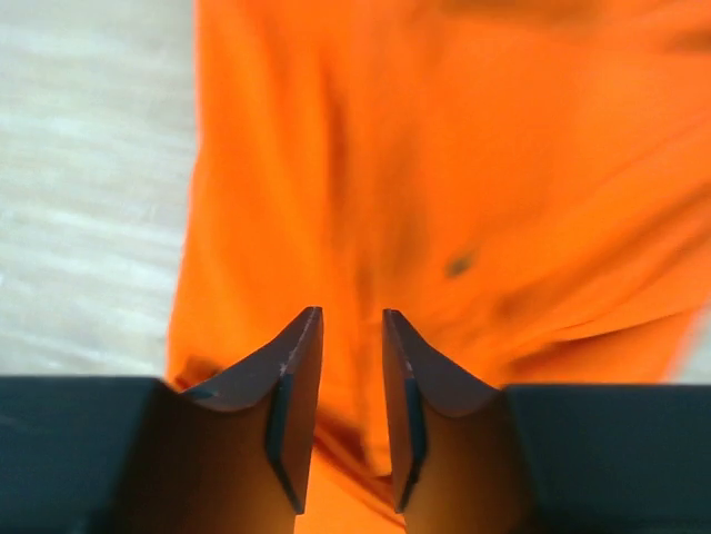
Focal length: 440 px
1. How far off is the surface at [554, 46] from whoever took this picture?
0.144 meters.
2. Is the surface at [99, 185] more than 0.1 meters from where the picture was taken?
Yes.
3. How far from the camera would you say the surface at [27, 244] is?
0.210 meters.
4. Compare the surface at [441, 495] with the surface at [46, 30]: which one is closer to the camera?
The surface at [441, 495].
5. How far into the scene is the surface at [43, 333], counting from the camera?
0.222 meters.
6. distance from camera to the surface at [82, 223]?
0.201 meters.
